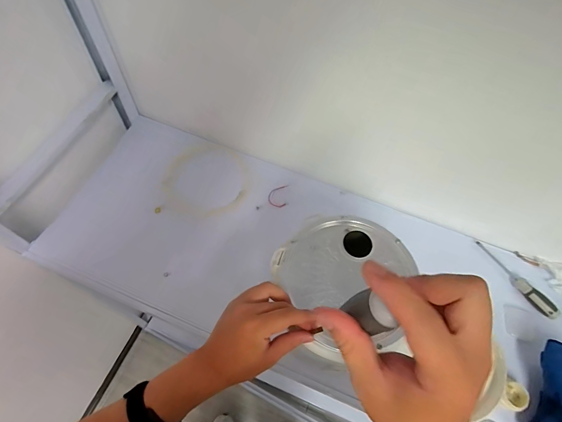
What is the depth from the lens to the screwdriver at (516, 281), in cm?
64.3
